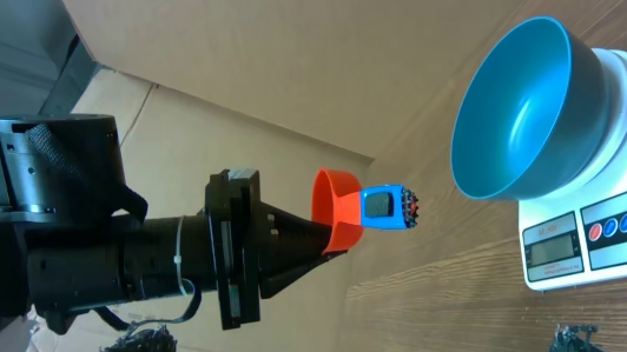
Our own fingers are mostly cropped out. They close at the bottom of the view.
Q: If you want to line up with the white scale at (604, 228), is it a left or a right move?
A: right
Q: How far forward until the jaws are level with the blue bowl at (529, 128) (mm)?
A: 334
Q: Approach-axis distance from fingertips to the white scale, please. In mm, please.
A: 207
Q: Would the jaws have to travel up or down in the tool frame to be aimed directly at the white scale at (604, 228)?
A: down
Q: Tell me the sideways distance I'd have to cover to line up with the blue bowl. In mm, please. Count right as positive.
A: +174
